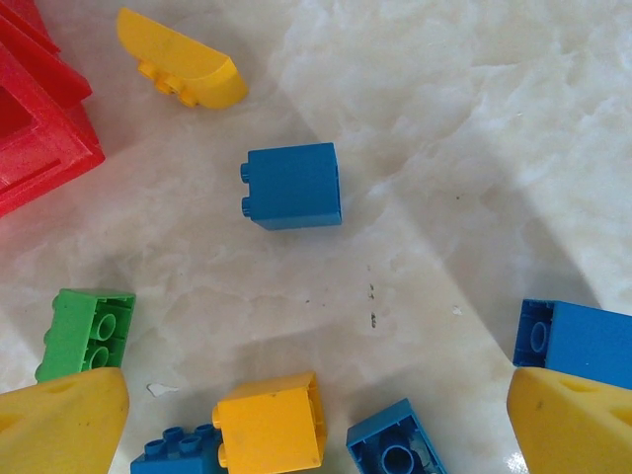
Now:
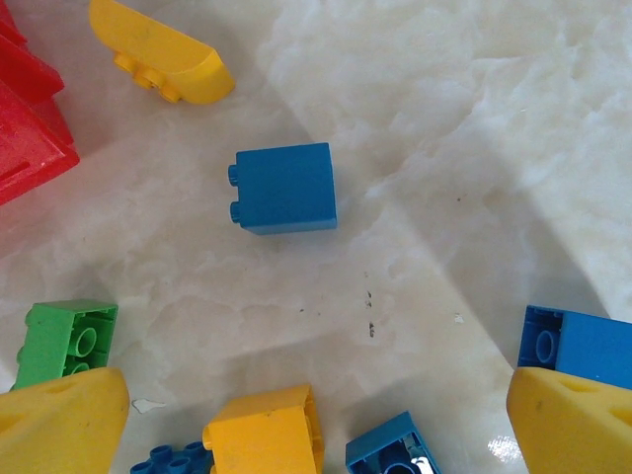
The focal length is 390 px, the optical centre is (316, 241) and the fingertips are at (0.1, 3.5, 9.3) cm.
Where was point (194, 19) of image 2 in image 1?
[211, 30]
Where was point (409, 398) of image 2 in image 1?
[408, 386]
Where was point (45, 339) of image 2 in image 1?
[70, 322]
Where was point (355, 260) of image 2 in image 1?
[359, 254]
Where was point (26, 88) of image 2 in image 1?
[58, 93]
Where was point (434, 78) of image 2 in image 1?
[435, 84]
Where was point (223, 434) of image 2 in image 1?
[231, 413]
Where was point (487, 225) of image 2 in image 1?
[485, 222]
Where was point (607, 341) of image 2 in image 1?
[597, 329]
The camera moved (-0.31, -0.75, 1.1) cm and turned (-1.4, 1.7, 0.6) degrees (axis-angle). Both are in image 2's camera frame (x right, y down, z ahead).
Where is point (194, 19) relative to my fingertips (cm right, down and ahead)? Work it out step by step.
Same point in image 1: (211, 30)
Lens distortion: small
With the camera's turn undone = (211, 30) rotated by (1.4, -1.7, -0.6) degrees = (195, 17)
Shift in y = 17 - 19 = -2 px, too small to triangulate
Estimated depth ≈ 20.1 cm
Right of the camera ≈ -6.3 cm
Down from the camera ≈ -11.6 cm
From the fingertips = (right, down, depth) - fingertips = (-6.3, -11.6, 20.1) - (0.1, 3.5, 9.3) = (-6.4, -15.1, 10.8) cm
Between the fingers? no
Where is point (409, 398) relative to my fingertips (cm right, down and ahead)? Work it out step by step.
Same point in image 1: (408, 386)
Lens distortion: small
With the camera's turn undone = (408, 386) rotated by (1.4, -1.7, -0.6) degrees = (397, 373)
Shift in y = 373 - 398 = -25 px
Pixels from centre = 373 - 241 = 132 px
Depth = (focal length * move down - pixels from centre * move ahead) / shift = (390 * (-0.75) - 132 * 1.1) / (-25) = (-292.5 - 145.2) / (-25) = -437.7 / (-25) = 17.5 cm
Right of the camera = (x - centre x) * depth / focal length = (409 - 316) * 17.5 / 390 = 4.2 cm
Down from the camera = (y - centre y) * depth / focal length = (398 - 241) * 17.5 / 390 = 7.0 cm
From the fingertips = (right, down, depth) - fingertips = (4.2, 7.0, 17.5) - (0.1, 3.5, 9.3) = (4.1, 3.5, 8.2) cm
Between the fingers? no
